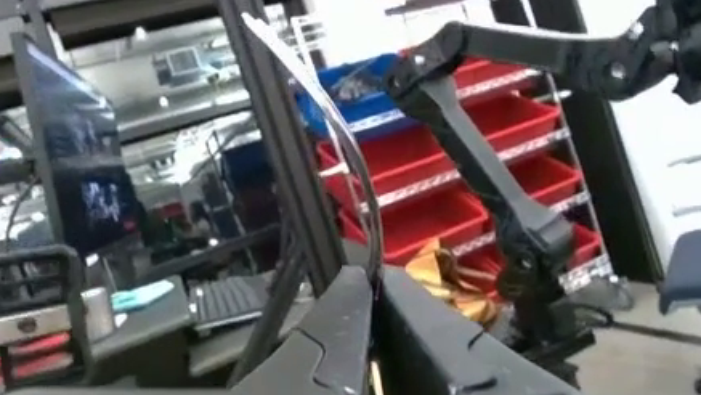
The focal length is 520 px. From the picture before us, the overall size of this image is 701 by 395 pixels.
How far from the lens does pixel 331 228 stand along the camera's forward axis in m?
0.505

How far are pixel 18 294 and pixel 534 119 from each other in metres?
2.527

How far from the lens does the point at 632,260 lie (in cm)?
259.1

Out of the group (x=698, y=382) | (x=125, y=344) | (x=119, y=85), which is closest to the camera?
(x=125, y=344)

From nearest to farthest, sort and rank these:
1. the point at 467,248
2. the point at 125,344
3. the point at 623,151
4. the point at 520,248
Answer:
the point at 520,248, the point at 125,344, the point at 467,248, the point at 623,151

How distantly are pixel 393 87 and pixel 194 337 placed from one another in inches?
21.28

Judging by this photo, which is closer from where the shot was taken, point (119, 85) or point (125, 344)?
point (125, 344)

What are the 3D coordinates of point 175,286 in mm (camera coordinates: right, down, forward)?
(-369, 187, 1061)

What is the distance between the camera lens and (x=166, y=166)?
332.5 cm

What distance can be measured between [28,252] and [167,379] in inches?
26.61

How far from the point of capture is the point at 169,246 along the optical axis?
3.306 m

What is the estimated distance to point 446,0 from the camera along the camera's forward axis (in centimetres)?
258.4

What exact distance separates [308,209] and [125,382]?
1.576 feet

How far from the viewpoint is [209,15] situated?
10.527 feet

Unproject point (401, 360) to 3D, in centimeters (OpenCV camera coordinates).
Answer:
(0.7, 2.4, 7.7)

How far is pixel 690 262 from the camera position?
1513 millimetres

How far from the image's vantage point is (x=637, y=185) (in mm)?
2513

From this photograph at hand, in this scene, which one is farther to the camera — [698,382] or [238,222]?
[238,222]

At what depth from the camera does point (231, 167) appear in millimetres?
3420

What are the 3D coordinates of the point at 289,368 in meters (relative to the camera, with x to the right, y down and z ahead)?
(-0.008, 0.021, 0.064)

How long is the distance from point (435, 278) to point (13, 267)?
1.352 metres

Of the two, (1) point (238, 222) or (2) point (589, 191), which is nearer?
(2) point (589, 191)

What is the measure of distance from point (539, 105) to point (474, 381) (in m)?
2.688
